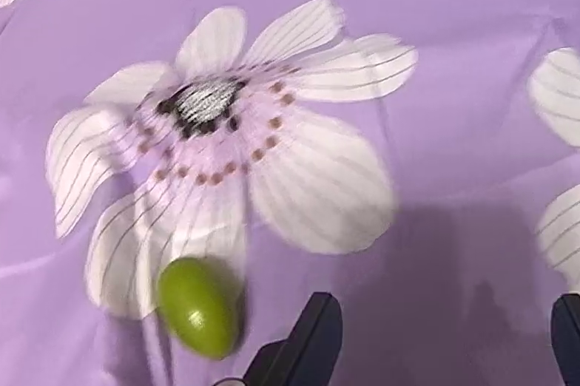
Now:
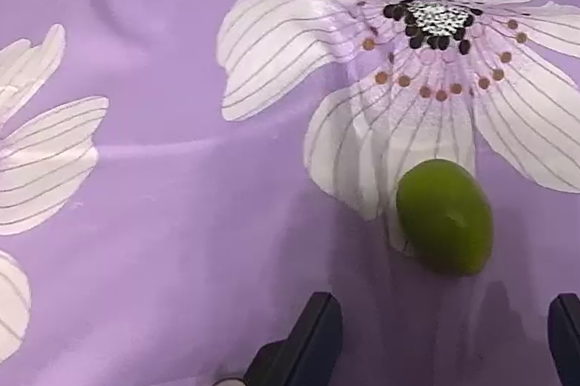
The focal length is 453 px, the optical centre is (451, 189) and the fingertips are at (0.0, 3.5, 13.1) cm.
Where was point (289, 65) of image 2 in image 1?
[85, 183]
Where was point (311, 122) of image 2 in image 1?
[92, 239]
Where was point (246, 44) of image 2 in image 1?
[60, 167]
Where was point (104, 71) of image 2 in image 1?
out of view
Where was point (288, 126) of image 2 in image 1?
[83, 242]
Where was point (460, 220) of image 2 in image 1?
[198, 317]
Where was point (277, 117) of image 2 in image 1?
[79, 234]
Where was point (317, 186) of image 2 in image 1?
[92, 301]
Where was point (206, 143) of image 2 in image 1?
[46, 259]
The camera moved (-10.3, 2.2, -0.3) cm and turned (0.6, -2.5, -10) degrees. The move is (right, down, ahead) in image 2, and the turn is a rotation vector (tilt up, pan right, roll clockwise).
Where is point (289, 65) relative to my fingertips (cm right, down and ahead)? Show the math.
Match in image 1: (85, 183)
Lens distortion: too large to triangulate
Estimated depth: about 18.3 cm
Right of the camera: about -7.0 cm
Down from the camera: about -5.4 cm
From the fingertips = (right, down, depth) - fingertips = (-7.0, -5.4, 18.3) - (0.0, 3.5, 13.1) = (-7.0, -8.9, 5.2) cm
Is that point where the fingertips would close? no
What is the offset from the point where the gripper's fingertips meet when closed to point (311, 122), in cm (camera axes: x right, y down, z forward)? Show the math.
Match in image 1: (92, 239)
Lens distortion: too large to triangulate
Estimated depth: about 16.4 cm
Right of the camera: about -5.3 cm
Down from the camera: about -2.5 cm
From the fingertips = (right, down, depth) - fingertips = (-5.3, -2.5, 16.4) - (0.0, 3.5, 13.1) = (-5.3, -6.0, 3.3) cm
Is that point where the fingertips would close? no
